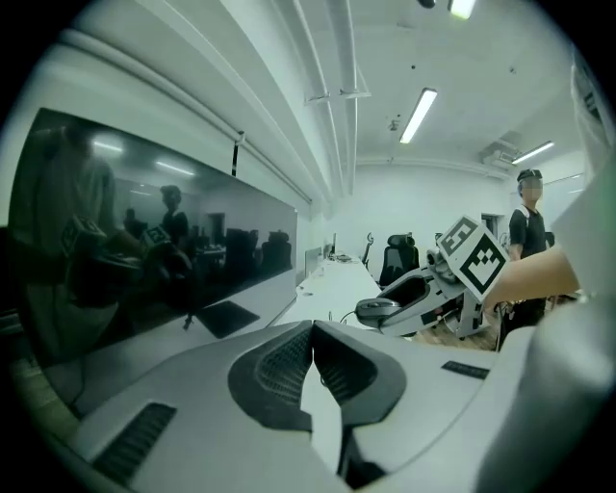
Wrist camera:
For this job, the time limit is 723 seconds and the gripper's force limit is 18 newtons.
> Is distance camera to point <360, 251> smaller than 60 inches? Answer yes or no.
no
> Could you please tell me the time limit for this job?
723 seconds.
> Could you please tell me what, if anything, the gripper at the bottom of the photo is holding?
The gripper doesn't appear to be holding anything.
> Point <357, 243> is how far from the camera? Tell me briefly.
Looks like 121.1 inches.
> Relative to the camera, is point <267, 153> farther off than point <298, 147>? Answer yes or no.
no
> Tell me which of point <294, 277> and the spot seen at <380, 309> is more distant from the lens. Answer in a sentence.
Point <294, 277> lies farther out.
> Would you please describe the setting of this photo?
It is an indoor, office-like room with white walls, long white desks and ceiling lights.
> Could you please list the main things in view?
In view are a large dark glossy screen, white desks, black office chairs, a device with black-and-white square markers, a person standing, ceiling lights and the gripper's dark jaws.
